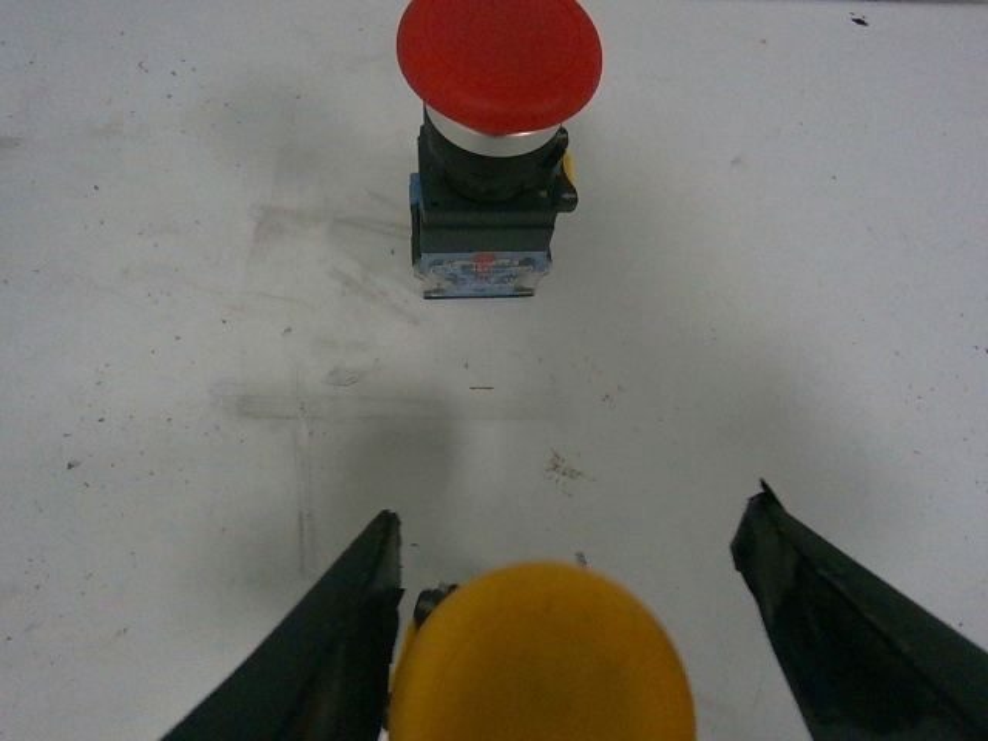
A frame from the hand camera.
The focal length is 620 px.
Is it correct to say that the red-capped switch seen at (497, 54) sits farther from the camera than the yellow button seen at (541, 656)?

Yes

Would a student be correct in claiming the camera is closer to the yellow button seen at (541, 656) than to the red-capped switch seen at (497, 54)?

Yes

